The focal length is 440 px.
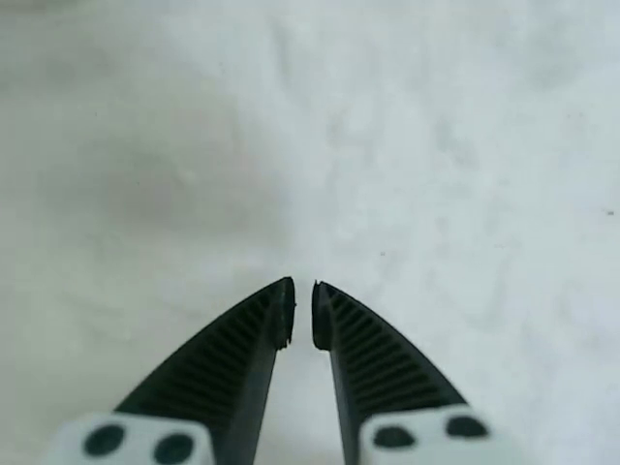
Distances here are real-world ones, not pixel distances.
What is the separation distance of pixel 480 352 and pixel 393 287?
4.4 centimetres

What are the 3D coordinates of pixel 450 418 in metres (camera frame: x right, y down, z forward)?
(0.024, 0.033, 0.079)

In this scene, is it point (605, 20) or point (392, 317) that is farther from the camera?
point (392, 317)

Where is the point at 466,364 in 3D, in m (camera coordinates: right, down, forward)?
(0.055, 0.049, 0.164)

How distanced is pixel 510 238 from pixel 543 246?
1.1 centimetres

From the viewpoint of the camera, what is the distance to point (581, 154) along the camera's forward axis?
12.4 centimetres

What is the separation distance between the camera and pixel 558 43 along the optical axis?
0.365ft

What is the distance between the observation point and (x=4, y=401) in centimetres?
18.2

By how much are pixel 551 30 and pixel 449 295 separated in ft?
0.273

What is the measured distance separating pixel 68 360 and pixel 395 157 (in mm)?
145

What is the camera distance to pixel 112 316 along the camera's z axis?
158 millimetres

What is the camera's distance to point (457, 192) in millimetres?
131

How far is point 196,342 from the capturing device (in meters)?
0.104

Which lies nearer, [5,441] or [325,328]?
[325,328]

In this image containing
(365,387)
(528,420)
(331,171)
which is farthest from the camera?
(528,420)

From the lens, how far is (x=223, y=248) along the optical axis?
0.143 metres

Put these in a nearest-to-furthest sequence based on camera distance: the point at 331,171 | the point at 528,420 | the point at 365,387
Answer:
the point at 365,387, the point at 331,171, the point at 528,420

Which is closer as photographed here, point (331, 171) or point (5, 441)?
point (331, 171)

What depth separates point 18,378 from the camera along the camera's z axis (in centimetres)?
17.5

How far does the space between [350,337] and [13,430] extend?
0.578ft

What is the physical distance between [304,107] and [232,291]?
68 millimetres

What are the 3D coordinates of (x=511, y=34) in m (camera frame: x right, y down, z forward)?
(0.049, -0.050, 0.111)

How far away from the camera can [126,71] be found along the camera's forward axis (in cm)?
11.8
